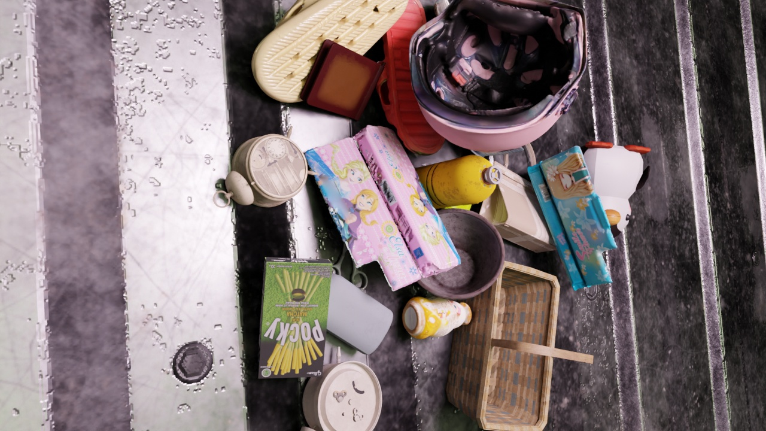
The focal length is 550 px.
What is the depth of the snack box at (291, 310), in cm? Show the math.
Edges: (298, 259), (291, 377)
True size ≈ 14.7 cm
Size in the image = √((298 - 291)² + (377 - 259)²) = 118 px
Depth = focal length × true size / size in the image = 550 × 14.7 / 118 = 68.5 cm
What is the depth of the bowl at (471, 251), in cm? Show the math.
Edges: (476, 213), (452, 300)
True size ≈ 13.8 cm
Size in the image = √((476 - 452)² + (300 - 213)²) = 90 px
Depth = focal length × true size / size in the image = 550 × 13.8 / 90 = 84.3 cm
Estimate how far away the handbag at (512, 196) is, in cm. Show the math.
Edges: (498, 156), (536, 252)
True size ≈ 18.2 cm
Size in the image = √((536 - 498)² + (252 - 156)²) = 103 px
Depth = focal length × true size / size in the image = 550 × 18.2 / 103 = 97.2 cm
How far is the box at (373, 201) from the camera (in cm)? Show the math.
Edges: (343, 138), (415, 282)
True size ≈ 22.1 cm
Size in the image = √((415 - 343)² + (282 - 138)²) = 161 px
Depth = focal length × true size / size in the image = 550 × 22.1 / 161 = 75.5 cm
